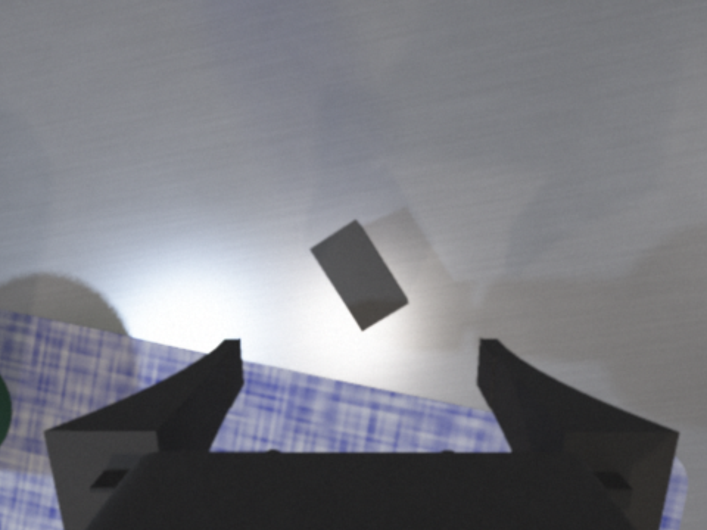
Relative to the camera, the block at (360, 276) sits at a depth of 16.5 centimeters.
Point (650, 168) appears at a camera distance of 18.1 centimeters.
The distance between the lens and point (125, 97) is 20.6 centimeters.
The z-distance from the camera to point (545, 130) is 18.6 centimeters.
Along the camera's viewing axis, point (139, 304) is 20.5 centimeters out.
In this image, the depth of point (242, 323) is roughly 20.0 centimeters.
